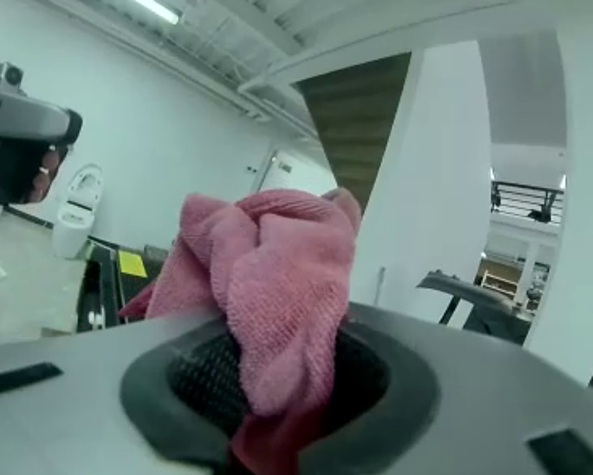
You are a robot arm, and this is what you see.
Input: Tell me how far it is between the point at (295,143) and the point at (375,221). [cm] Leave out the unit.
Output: 315.9
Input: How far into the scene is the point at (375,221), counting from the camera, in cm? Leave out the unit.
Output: 129.2
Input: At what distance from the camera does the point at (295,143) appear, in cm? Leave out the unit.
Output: 401.5
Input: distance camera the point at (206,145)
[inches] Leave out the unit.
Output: 123.4
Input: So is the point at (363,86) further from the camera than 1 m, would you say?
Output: Yes
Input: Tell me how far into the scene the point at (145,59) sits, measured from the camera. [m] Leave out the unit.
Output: 2.183
